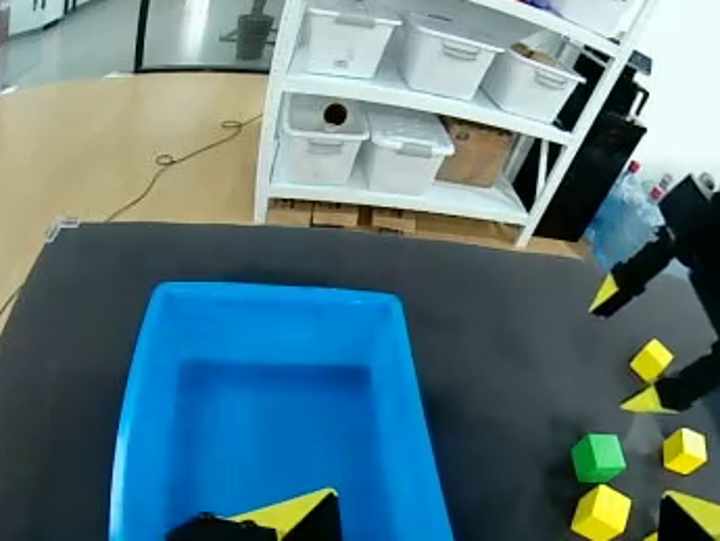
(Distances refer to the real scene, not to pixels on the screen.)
**What distance is there between the spot at pixel (364, 67) and the spot at pixel (380, 88)? Roughly is fine.**
Approximately 0.1 m.

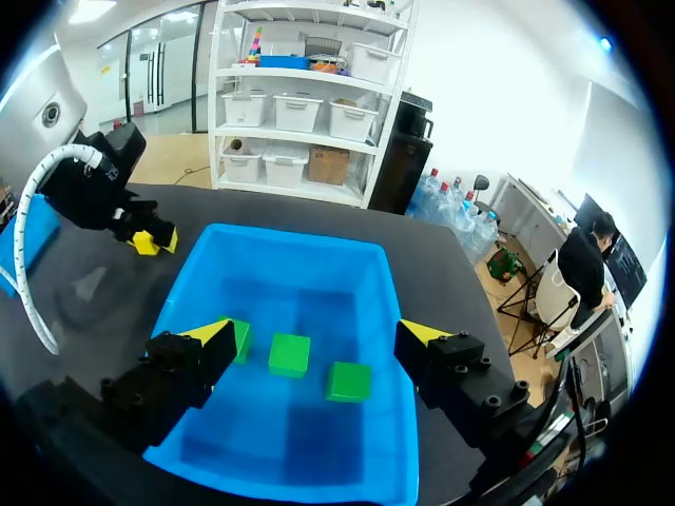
**What distance is there between the spot at pixel (469, 393) and the spot at pixel (145, 254)? Roughly is fine.**
Approximately 0.3 m.

